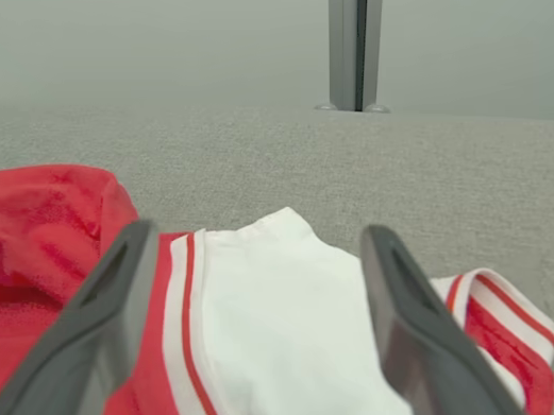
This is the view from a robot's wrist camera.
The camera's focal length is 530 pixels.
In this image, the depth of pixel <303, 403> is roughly 16 centimetres.
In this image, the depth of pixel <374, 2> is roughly 64 centimetres.
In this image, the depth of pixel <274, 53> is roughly 70 centimetres.
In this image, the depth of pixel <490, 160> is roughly 33 centimetres.
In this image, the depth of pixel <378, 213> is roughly 28 centimetres.
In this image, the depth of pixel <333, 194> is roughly 30 centimetres.
